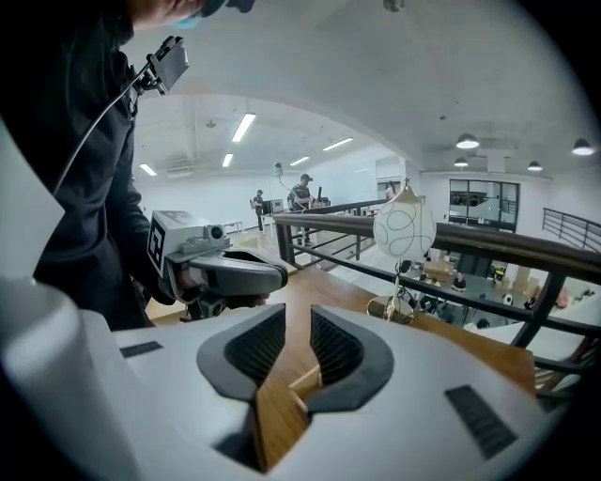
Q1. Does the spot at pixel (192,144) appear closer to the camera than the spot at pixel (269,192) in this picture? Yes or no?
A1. yes

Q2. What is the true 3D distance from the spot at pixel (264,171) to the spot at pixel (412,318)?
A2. From the spot at pixel (264,171) to the spot at pixel (412,318) it is 6.92 meters.

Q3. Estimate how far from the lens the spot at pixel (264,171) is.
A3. The spot at pixel (264,171) sits 6.11 meters from the camera.

